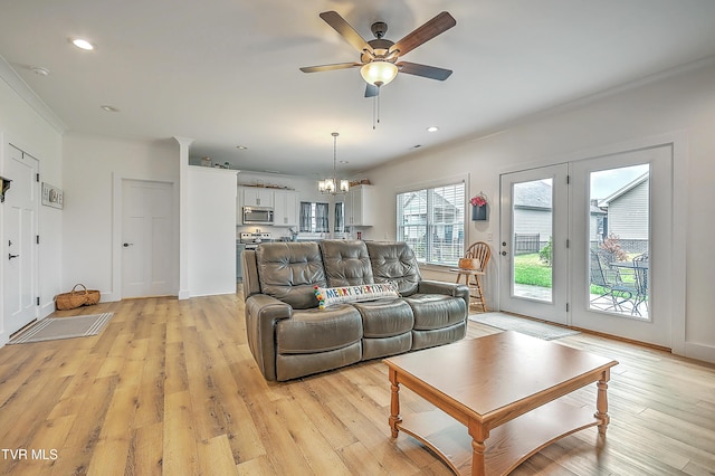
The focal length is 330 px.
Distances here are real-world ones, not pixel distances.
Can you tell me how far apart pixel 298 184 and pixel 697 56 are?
23.8 ft

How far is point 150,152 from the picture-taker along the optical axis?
5582 mm

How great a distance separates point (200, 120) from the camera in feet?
14.3

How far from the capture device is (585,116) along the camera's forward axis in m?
3.74

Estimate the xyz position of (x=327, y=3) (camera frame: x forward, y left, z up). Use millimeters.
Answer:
(2160, 195, 1545)

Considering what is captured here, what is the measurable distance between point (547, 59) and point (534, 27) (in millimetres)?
569

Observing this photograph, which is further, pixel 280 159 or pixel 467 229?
pixel 280 159

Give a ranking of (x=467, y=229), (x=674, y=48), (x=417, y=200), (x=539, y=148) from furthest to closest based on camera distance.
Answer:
1. (x=417, y=200)
2. (x=467, y=229)
3. (x=539, y=148)
4. (x=674, y=48)

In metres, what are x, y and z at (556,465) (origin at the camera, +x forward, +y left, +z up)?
(1.59, -0.97, -1.11)

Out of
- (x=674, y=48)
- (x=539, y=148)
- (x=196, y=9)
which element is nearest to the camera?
(x=196, y=9)

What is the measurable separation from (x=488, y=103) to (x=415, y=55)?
4.69ft

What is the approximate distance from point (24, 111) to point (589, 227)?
6.49m

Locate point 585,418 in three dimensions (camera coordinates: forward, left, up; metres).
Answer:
(1.87, -1.31, -1.03)

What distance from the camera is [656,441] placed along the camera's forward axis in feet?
5.78

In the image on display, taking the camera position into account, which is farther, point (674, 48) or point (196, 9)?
point (674, 48)

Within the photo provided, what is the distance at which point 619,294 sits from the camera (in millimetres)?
3486

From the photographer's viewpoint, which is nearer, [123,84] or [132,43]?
[132,43]

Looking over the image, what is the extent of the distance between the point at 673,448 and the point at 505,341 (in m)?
0.91

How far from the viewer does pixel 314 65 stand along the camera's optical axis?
299cm

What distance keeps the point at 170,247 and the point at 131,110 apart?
2558 millimetres

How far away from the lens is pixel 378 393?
230 cm

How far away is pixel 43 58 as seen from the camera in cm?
287

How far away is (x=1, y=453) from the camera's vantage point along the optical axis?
1.64m
